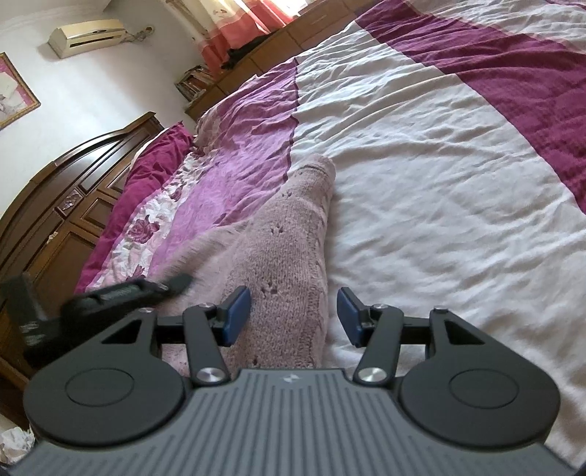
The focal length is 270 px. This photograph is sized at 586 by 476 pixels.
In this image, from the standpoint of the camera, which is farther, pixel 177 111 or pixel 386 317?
pixel 177 111

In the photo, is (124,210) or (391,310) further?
(124,210)

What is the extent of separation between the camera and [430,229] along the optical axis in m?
0.179

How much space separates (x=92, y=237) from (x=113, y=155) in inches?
26.67

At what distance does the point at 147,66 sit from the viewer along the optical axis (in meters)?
2.089

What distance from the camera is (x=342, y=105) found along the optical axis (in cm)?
44.5

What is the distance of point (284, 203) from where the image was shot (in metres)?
0.211

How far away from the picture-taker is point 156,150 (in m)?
1.177

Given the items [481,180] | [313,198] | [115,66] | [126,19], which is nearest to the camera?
[481,180]

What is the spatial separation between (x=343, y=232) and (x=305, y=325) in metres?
0.112

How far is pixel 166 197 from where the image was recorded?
3.113 feet

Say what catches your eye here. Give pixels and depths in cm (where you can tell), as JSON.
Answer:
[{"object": "wall air conditioner", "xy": [85, 35]}, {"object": "dark wooden headboard", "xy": [66, 197], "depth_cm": 104.1}]

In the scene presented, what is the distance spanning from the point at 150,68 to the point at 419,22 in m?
2.565

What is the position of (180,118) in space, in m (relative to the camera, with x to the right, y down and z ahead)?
(-1.043, -1.012, 2.261)

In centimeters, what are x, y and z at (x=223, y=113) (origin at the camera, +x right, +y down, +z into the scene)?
(-30.4, -50.2, 111.4)

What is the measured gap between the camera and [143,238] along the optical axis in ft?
2.547

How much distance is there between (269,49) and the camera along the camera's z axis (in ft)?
6.358

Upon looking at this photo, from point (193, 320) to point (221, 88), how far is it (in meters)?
2.525
